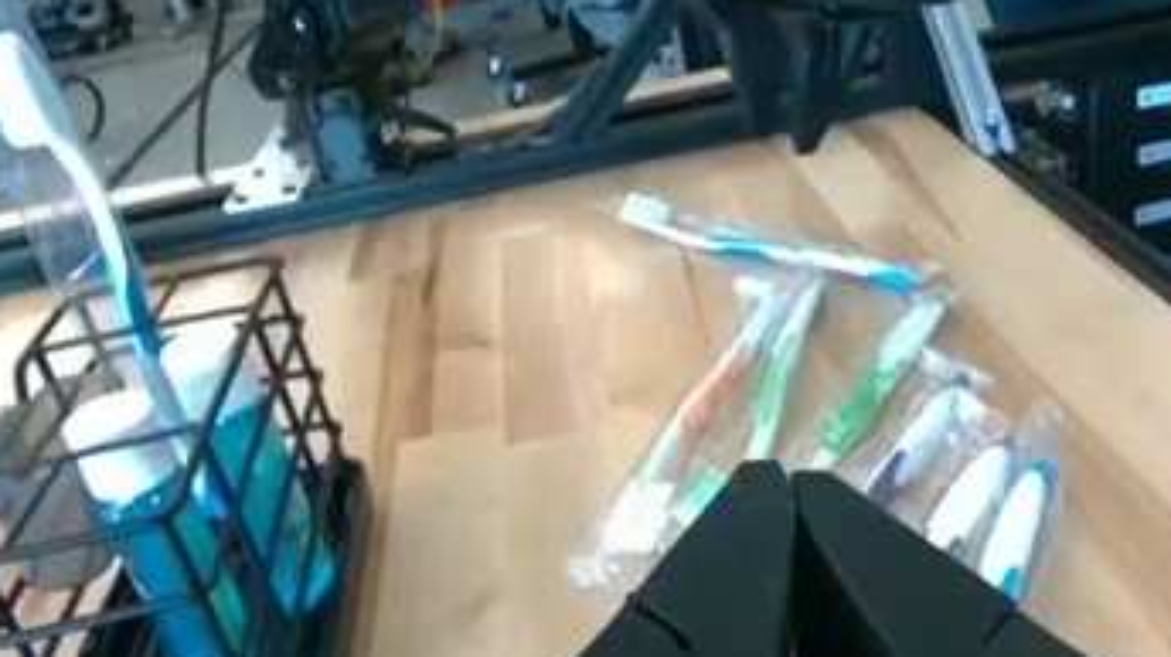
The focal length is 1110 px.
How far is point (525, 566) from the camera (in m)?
0.38
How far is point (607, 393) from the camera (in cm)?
47.5
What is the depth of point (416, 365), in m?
0.52
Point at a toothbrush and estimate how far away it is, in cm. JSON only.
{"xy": [645, 212], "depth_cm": 64.5}
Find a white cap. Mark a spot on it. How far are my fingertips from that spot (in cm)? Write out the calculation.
Where the fingertips would meet: at (789, 514), depth ≈ 11.0 cm
White cap: at (120, 474), depth ≈ 28.7 cm
Ahead = object depth − fingertip depth = 28.7 − 11.0 = 17.7 cm
Right of the fingertips ≈ -15.8 cm
Down from the fingertips ≈ 2.1 cm
Total distance = √(ahead² + right² + down²) = √(17.7² + (-15.8)² + 2.1²) = 23.8 cm
